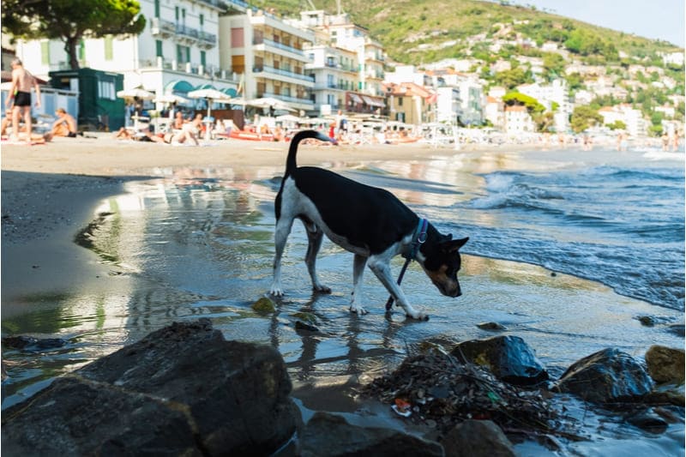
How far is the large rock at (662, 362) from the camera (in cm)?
350.6
